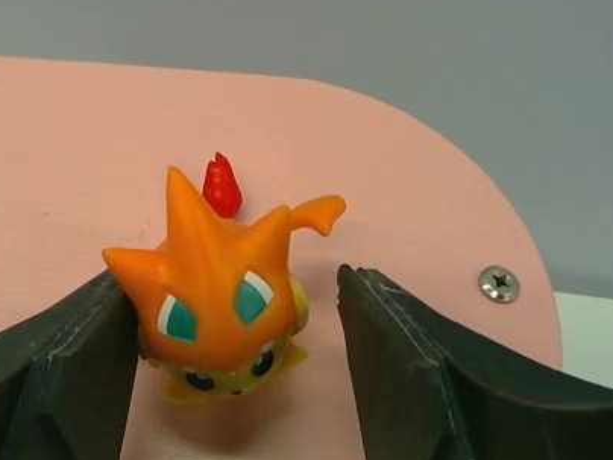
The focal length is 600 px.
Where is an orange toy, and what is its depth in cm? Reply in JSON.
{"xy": [219, 301], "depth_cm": 11.8}
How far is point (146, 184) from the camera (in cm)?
20.1
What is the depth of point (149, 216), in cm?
19.3
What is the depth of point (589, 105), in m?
0.433
